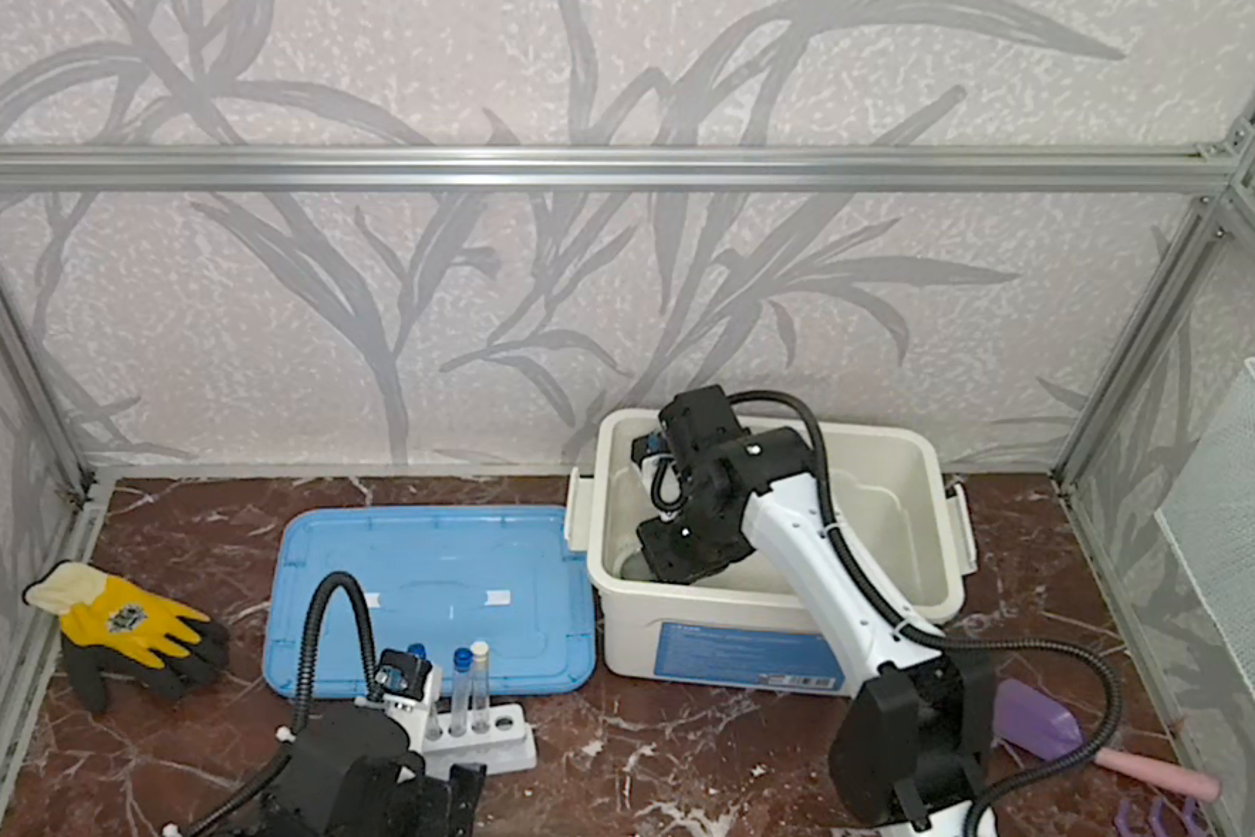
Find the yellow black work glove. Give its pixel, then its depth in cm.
(114, 634), 107.0 cm
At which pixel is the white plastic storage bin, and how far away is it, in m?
(911, 526), 1.040 m
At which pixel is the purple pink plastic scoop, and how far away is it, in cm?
(1046, 729), 101.9 cm
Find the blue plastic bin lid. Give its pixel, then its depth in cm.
(518, 583), 113.5 cm
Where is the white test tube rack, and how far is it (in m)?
(496, 738), 0.973 m
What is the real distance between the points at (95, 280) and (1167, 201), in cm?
107.8
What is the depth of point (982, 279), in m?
1.100
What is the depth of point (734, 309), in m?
1.131
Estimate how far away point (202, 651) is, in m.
1.061
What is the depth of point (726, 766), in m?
1.004
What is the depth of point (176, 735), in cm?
102.7
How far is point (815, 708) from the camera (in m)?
1.036
